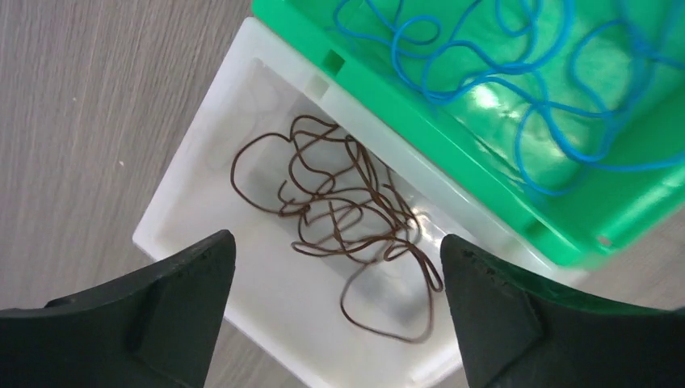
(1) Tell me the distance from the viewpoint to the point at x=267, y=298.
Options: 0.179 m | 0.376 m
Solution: 0.179 m
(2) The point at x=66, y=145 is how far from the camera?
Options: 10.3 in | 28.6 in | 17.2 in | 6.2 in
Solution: 10.3 in
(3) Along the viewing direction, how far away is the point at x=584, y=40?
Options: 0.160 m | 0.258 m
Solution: 0.160 m
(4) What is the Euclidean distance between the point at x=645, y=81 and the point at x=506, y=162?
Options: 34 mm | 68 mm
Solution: 68 mm
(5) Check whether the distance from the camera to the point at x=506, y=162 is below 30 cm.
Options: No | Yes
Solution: Yes
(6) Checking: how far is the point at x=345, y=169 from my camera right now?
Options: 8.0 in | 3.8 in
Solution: 8.0 in
